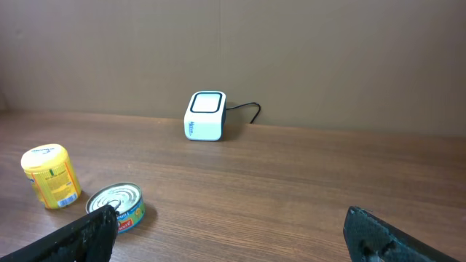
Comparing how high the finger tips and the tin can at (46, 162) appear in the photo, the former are lower.
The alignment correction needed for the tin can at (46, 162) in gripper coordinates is 10.5 inches to the left and 4.4 inches down.
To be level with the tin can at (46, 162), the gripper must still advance 8.4 inches.
